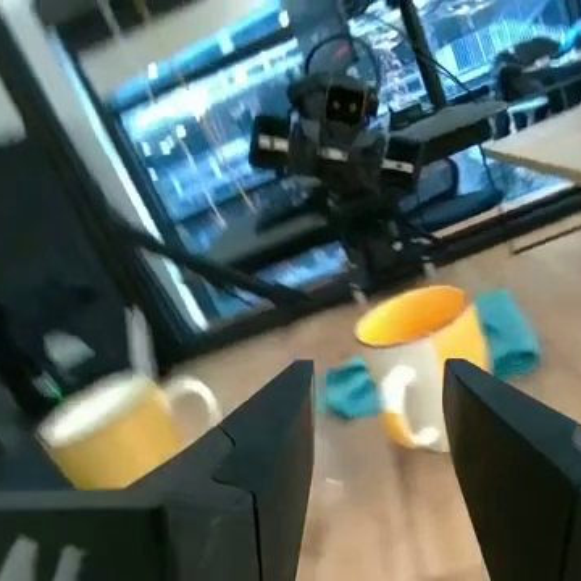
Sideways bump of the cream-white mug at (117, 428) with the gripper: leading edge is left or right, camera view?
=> left
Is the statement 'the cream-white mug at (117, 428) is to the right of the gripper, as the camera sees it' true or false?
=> false
